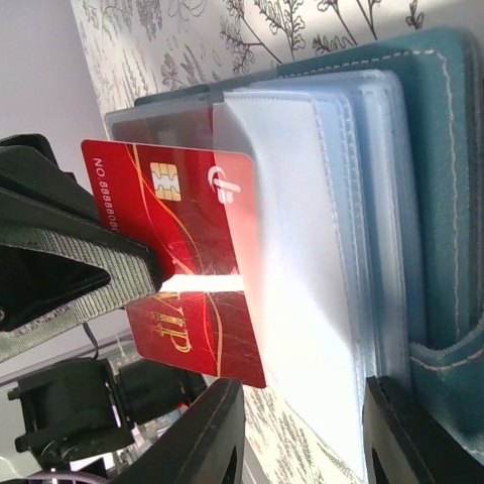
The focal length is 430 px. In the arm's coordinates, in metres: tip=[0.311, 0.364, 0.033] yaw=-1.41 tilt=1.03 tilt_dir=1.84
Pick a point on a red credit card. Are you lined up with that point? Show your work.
Red credit card: at (172, 192)
Going straight down, the gripper lands at: (339, 385)
Error right in the image ~ -0.061 m
Error up in the image ~ 0.029 m
Image right, in the arm's axes = (cos(yaw), sin(yaw)) = (cos(-1.41), sin(-1.41)) = (0.160, -0.987)
Image up, in the arm's axes = (-sin(yaw), cos(yaw)) = (0.987, 0.160)
Move = error right * image right + error up * image up = -0.061 * (0.160, -0.987) + 0.029 * (0.987, 0.160) = (0.019, 0.065) m
Target = tip + move = (0.311, 0.364) + (0.019, 0.065) = (0.330, 0.429) m
Distance to move = sqrt(0.019**2 + 0.065**2) = 0.068 m
Lined up (within 0.02 m)? 0.068 >= 0.02, so no
